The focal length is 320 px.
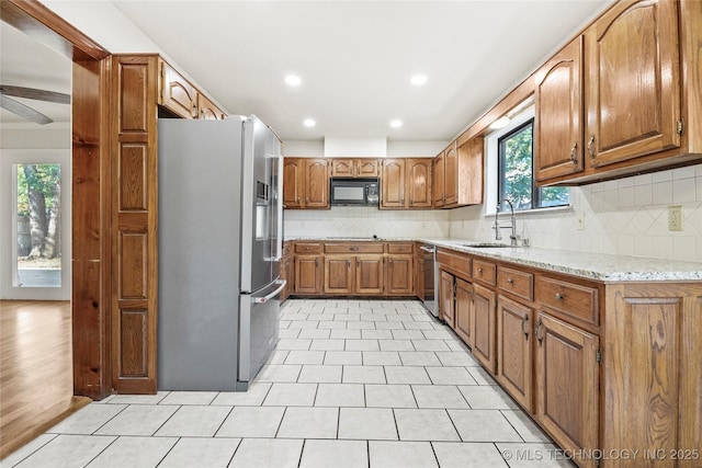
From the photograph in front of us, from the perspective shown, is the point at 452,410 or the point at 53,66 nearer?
the point at 452,410

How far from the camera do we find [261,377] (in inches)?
90.7

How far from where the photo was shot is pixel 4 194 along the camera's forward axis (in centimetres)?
470

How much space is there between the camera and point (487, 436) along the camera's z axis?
5.43 feet

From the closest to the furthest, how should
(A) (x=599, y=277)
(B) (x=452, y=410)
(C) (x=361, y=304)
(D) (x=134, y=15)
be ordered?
(A) (x=599, y=277), (B) (x=452, y=410), (D) (x=134, y=15), (C) (x=361, y=304)

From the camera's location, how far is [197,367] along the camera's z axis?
2107 mm

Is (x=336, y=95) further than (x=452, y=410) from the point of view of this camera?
Yes

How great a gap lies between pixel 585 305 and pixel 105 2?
10.7ft

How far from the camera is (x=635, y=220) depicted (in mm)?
1825

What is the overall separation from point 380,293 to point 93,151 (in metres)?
3.77

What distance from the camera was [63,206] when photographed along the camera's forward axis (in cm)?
470

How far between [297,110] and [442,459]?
12.6ft

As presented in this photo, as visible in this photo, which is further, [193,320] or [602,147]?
[193,320]

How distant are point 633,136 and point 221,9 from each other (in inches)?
100

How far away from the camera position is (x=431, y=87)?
11.1 feet

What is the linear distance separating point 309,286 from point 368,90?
2.81m

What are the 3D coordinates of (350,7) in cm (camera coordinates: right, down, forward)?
(0, -154, 219)

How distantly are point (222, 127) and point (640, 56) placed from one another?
2.22m

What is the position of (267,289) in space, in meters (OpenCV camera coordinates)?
(-0.62, 0.41, 2.38)

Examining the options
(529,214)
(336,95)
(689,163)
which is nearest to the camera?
(689,163)

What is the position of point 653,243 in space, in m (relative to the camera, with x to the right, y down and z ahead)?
(1.60, 0.05, 1.71)

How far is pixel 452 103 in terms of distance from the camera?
151 inches

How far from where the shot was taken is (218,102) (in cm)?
389
